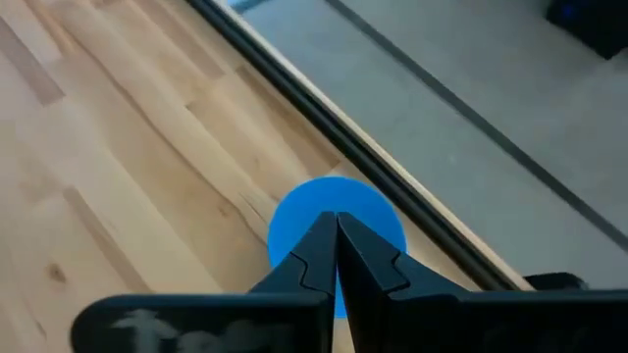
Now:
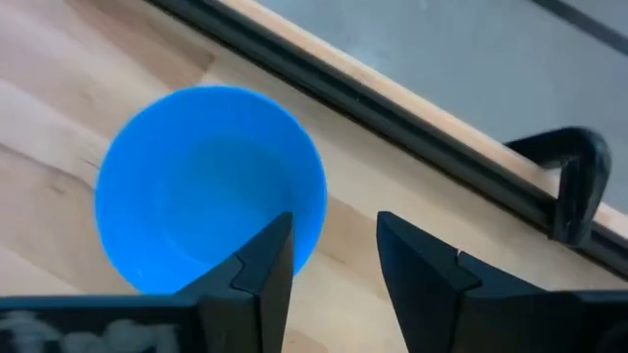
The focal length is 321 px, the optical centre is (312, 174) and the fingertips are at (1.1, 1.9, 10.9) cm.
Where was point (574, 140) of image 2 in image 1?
[565, 281]
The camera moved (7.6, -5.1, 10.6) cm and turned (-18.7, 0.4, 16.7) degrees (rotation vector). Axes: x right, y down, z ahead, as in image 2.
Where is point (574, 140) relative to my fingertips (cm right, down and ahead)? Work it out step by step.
In image 1: (565, 281)
Lens distortion: small
Without the rotation = (565, 281) rotated by (18.7, -0.4, -16.7) degrees = (562, 100)
Disparity in y = 100 - 140 = -40 px
Pixels from centre = 100 - 174 = -74 px
Depth = (focal length * move down - pixels from centre * move ahead) / disparity = (321 * (-5.1) - (-74) * 10.6) / (-40) = (-1637.1 - (-784.4)) / (-40) = -852.7 / (-40) = 21.3 cm
Right of the camera: about 17.7 cm
Down from the camera: about -2.3 cm
Offset = (right, down, depth) - fingertips = (17.7, -2.3, 21.3) - (1.1, 1.9, 10.9) = (16.6, -4.2, 10.4) cm
Between the fingers? no
